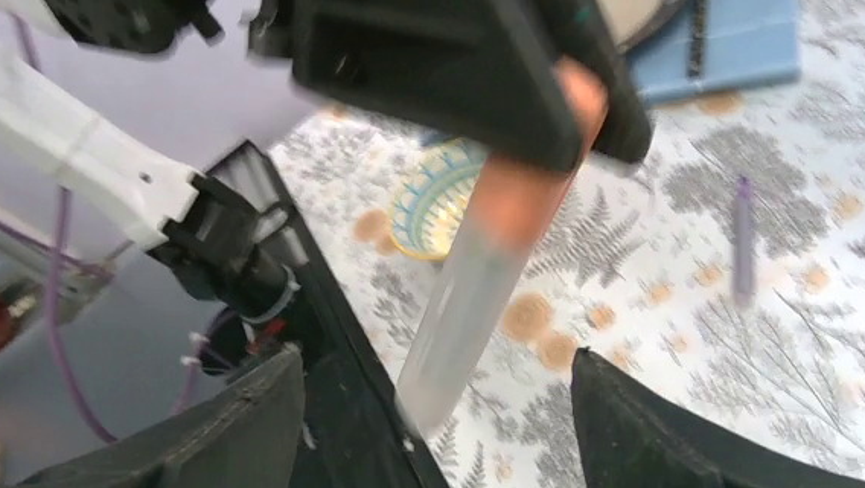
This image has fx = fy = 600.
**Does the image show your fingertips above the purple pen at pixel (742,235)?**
no

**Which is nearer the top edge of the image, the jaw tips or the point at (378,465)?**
the jaw tips

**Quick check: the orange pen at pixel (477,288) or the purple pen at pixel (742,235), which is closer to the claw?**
the orange pen

